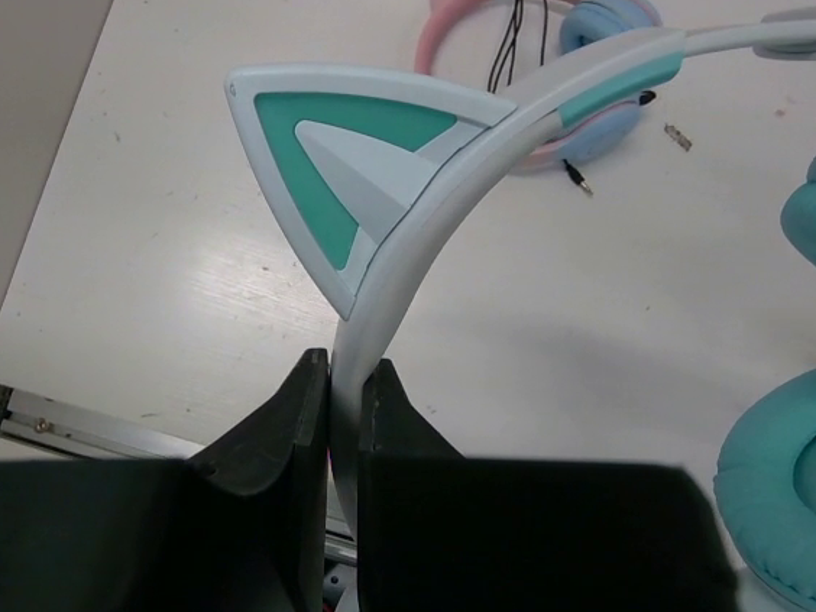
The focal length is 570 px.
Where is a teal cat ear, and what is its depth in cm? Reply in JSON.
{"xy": [346, 143], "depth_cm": 11.3}
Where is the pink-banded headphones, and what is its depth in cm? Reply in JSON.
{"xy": [599, 15], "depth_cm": 45.7}
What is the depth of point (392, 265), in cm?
11.9
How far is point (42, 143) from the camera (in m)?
0.495
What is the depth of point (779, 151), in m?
0.519
